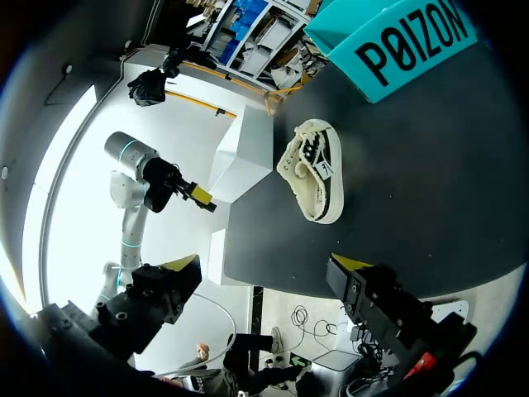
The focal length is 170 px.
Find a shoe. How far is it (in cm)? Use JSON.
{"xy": [314, 169], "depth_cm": 30.1}
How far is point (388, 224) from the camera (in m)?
0.224
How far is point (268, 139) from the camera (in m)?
0.645
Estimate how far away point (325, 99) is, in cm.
43.2
